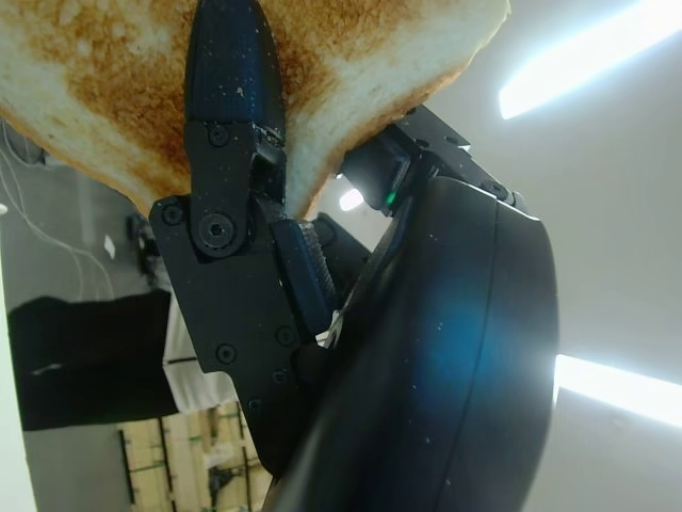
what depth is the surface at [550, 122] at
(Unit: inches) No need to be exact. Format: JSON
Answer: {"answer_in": 93}
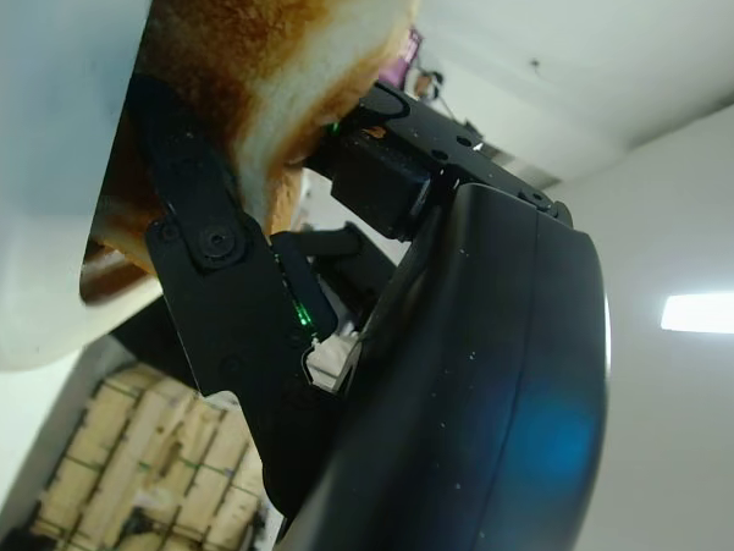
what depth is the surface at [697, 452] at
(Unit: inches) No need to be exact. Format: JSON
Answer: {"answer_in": 87}
